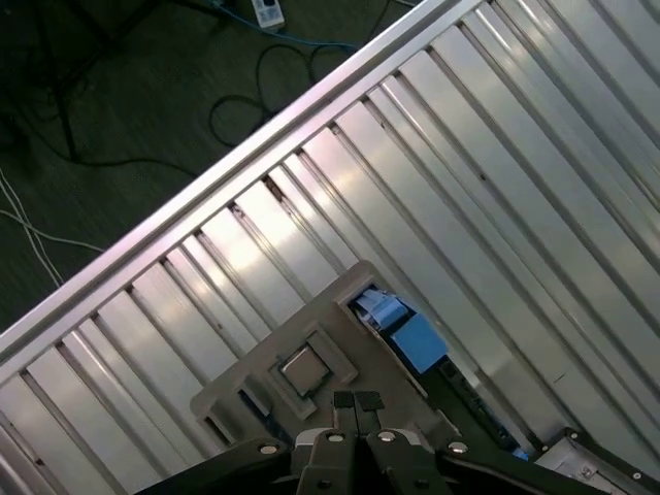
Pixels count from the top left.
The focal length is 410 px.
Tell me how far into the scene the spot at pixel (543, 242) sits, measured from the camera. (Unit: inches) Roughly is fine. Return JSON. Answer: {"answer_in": 15}
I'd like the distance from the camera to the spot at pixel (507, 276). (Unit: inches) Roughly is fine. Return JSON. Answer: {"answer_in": 15}
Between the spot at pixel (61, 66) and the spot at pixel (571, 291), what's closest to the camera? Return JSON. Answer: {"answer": "spot at pixel (571, 291)"}
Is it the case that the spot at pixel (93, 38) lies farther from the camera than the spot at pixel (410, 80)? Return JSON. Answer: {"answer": true}
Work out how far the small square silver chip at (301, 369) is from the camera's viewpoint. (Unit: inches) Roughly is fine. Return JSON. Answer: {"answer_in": 14}
